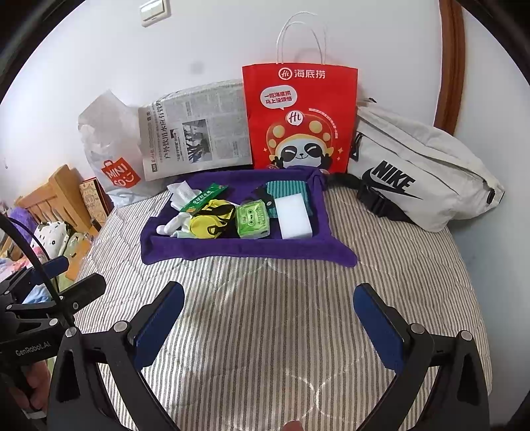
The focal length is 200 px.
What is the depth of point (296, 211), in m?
0.344
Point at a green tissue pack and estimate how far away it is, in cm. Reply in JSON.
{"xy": [252, 225], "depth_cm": 35.6}
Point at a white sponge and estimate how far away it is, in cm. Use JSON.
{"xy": [295, 226], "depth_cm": 33.2}
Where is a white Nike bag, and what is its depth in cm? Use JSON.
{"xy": [411, 163], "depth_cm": 32.1}
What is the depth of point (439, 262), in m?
0.295
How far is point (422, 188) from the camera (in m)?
0.308
